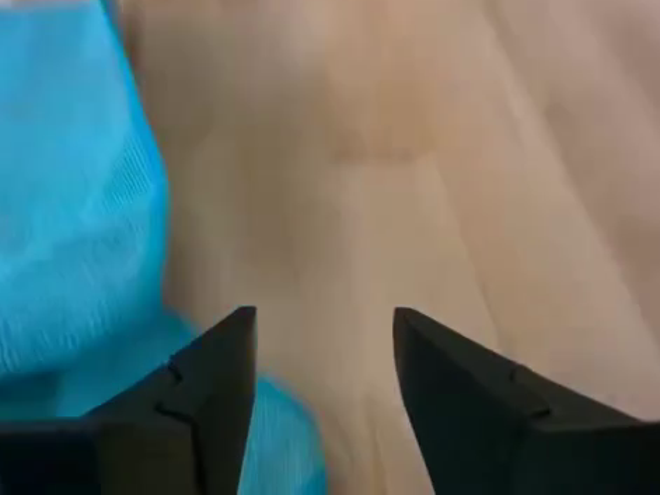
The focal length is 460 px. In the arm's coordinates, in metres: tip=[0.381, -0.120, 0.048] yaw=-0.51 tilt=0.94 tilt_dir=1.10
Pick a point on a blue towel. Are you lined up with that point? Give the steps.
Blue towel: pixel (32, 342)
Spot straight below the gripper: (323, 378)
Gap right in the picture ≈ -0.098 m
Gap up in the picture ≈ 0.013 m
Picture right, in the arm's axes = (cos(yaw), sin(yaw)) = (cos(-0.51), sin(-0.51)) = (0.873, -0.488)
Picture up, in the arm's axes = (-sin(yaw), cos(yaw)) = (0.488, 0.873)
Move = gap right × picture right + gap up × picture up = -0.098 × (0.873, -0.488) + 0.013 × (0.488, 0.873) = (-0.079, 0.059) m
Goal = tip + move = (0.381, -0.120) + (-0.079, 0.059) = (0.302, -0.061) m
Distance to move = √((-0.079)² + 0.059²) = 0.099 m
Lined up (within 0.02 m)? 0.099 ≥ 0.02, so no
